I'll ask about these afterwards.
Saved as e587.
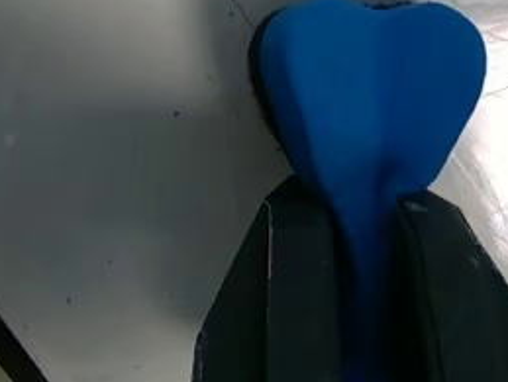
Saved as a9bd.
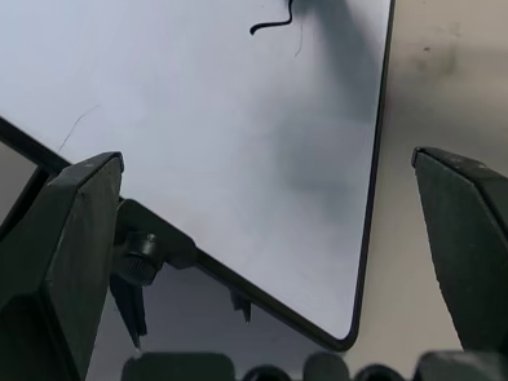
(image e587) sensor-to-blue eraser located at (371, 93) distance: 107 millimetres
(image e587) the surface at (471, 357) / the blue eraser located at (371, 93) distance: 41 millimetres
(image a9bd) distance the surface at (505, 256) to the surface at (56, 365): 73 millimetres
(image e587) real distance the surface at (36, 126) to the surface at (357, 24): 52 millimetres
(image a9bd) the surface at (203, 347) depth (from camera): 226 millimetres
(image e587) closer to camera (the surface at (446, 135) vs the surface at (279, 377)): the surface at (279, 377)
